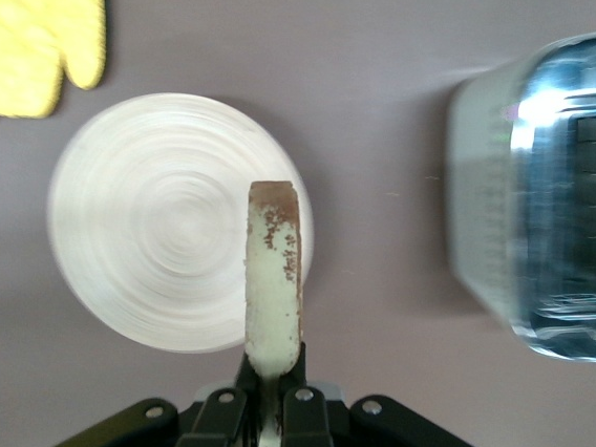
larger camera distance the spot at pixel (454, 152) or the silver toaster at pixel (551, 193):
the spot at pixel (454, 152)
spatial distance the silver toaster at pixel (551, 193) to the spot at pixel (589, 396):
377 millimeters
sensor-to-spot at pixel (195, 108) distance:
438 millimeters
the toast at pixel (274, 276) → the spot at pixel (195, 108) length:
356 millimeters
front-most of the spot at pixel (515, 265), the toast at pixel (274, 276):
the toast at pixel (274, 276)
the spot at pixel (534, 356) depth:
510 millimeters
the spot at pixel (298, 134) depth (from camera):
475 millimeters
viewer distance to the spot at pixel (589, 396):
515 millimeters
